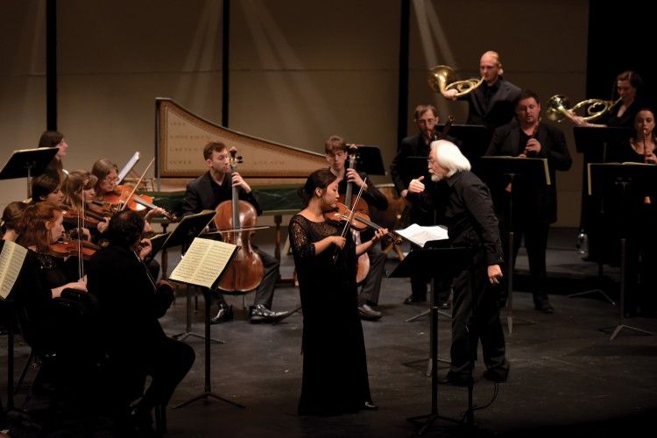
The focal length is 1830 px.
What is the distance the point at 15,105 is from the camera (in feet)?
62.3

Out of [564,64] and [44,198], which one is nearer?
[44,198]

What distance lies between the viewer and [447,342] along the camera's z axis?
12.7m

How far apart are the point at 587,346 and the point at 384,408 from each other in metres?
3.05

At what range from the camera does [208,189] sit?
1374 cm

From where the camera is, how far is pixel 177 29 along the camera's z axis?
2023 cm

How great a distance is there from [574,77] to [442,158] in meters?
11.2

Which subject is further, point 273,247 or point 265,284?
point 273,247

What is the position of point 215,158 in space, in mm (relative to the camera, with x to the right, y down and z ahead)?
(-842, -449, 13719)

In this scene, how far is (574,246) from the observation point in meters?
19.3

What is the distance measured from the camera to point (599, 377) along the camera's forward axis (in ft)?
36.5

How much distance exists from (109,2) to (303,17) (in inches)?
97.9

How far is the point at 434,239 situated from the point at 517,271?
20.4 feet

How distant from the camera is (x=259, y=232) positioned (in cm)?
2152

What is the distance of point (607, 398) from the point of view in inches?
406

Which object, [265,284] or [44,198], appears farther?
[265,284]

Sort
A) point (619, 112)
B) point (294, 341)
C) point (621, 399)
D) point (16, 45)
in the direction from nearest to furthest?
1. point (621, 399)
2. point (294, 341)
3. point (619, 112)
4. point (16, 45)

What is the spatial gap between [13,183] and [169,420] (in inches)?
395

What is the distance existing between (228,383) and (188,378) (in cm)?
27

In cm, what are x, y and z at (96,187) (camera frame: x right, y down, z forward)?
(-165, -23, 1307)

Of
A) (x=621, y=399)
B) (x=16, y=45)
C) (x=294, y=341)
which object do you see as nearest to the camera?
(x=621, y=399)

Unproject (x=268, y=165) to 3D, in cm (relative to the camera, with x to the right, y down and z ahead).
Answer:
(-52, -47, 1590)

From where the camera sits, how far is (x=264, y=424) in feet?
30.6
